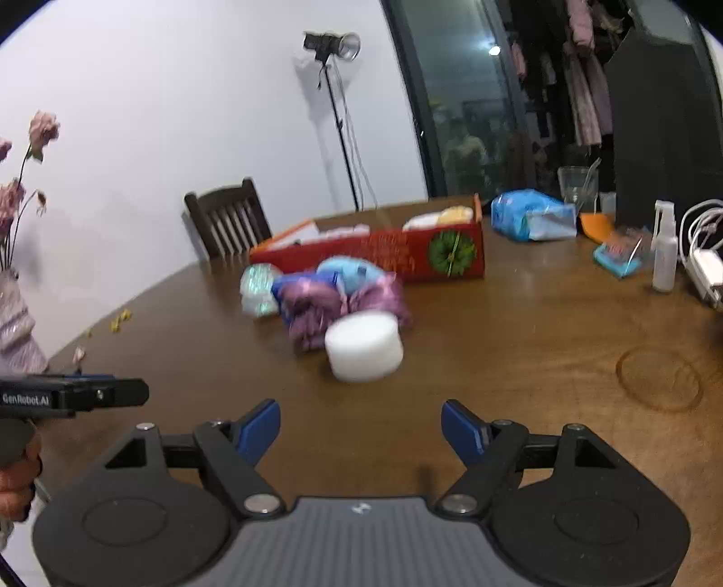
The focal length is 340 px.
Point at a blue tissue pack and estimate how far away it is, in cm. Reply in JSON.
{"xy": [525, 215], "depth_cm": 46.0}
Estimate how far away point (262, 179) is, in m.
1.401
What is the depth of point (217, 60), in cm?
101.4
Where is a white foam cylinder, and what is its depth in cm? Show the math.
Position in the image: (362, 343)
Edge pixels: (327, 353), (400, 339)
Span in pixels = sqrt((400 - 327)^2 + (353 - 339)^2) = 74 px
Physical span ≈ 5.8 cm
Depth = focal length * physical span / span in pixels = 340 * 5.8 / 74 = 26.6 cm
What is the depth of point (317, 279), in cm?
33.8
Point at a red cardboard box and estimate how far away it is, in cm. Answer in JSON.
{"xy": [448, 251], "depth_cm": 38.1}
